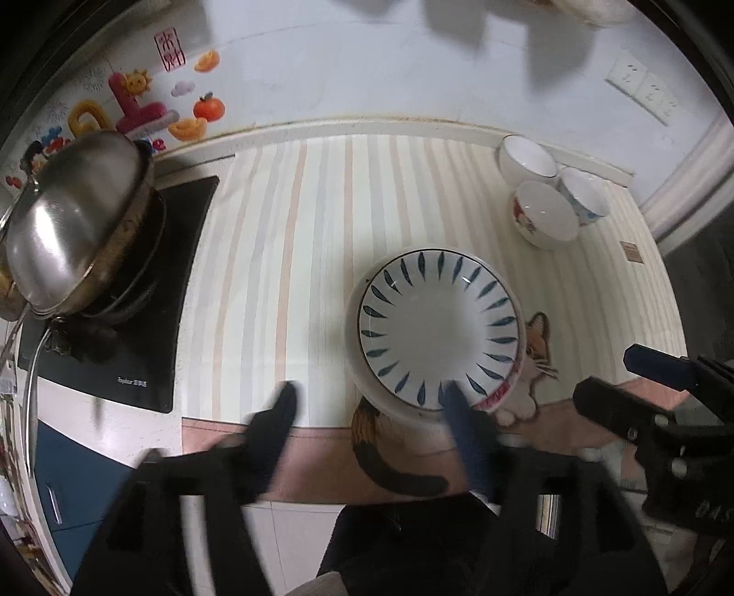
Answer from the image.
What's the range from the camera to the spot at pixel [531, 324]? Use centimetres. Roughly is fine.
34cm.
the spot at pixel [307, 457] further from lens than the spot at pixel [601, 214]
No.
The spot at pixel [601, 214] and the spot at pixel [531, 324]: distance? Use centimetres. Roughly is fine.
25cm.
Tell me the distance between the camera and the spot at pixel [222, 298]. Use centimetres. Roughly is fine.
34cm.
